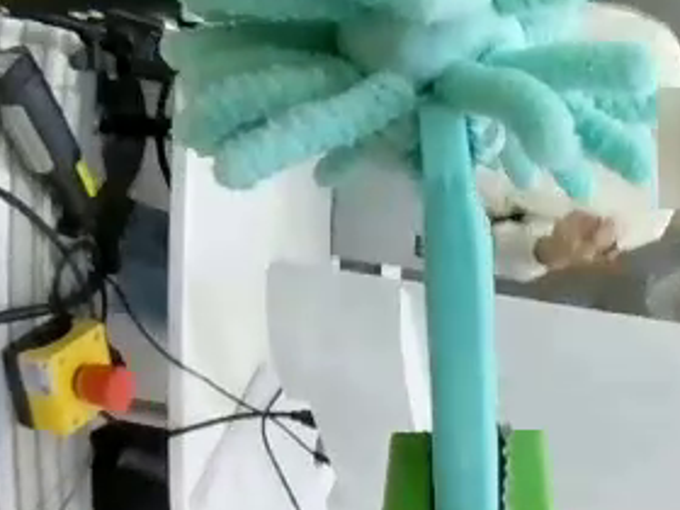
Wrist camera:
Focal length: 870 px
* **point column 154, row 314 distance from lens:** 747 mm
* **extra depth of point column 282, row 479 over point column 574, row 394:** 237 mm
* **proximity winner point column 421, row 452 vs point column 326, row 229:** point column 421, row 452
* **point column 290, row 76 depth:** 122 mm
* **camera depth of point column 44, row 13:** 491 mm
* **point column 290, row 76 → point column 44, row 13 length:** 422 mm
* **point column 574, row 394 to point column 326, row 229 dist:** 402 mm
